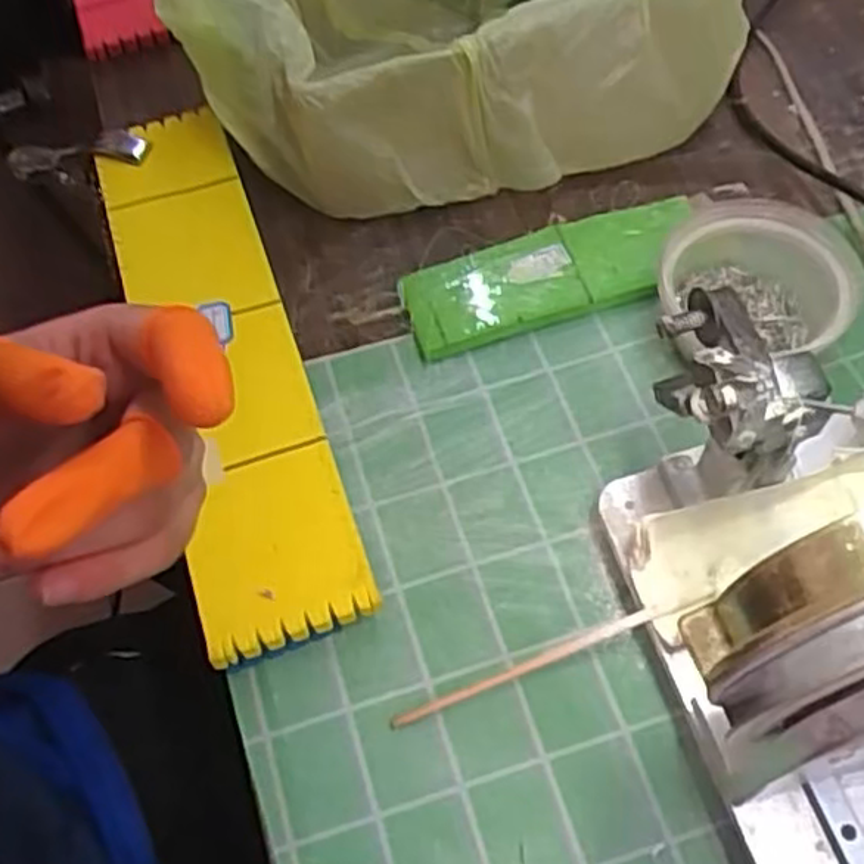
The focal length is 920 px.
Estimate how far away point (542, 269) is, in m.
0.531
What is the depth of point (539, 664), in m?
0.416
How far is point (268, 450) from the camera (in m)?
0.507
